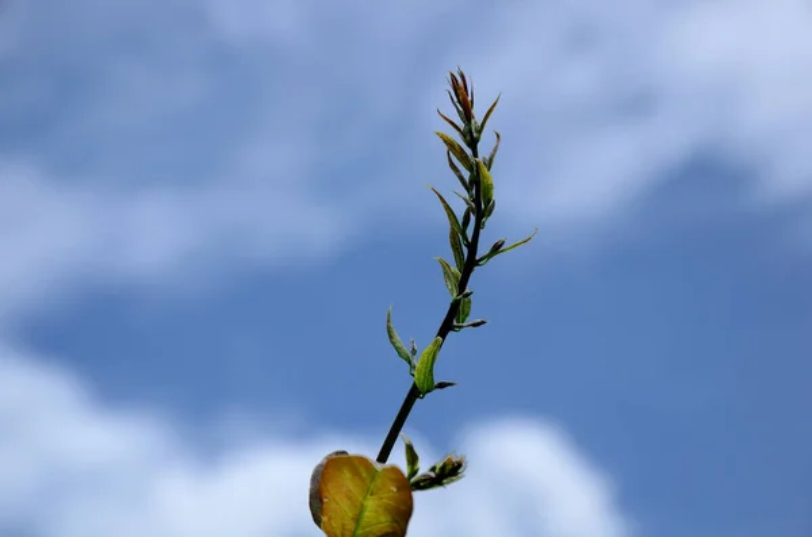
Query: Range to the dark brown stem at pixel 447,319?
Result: 14.2 inches
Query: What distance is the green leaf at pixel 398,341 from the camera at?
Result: 15.4 inches
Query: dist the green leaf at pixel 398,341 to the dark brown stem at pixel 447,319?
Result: 1.3 inches
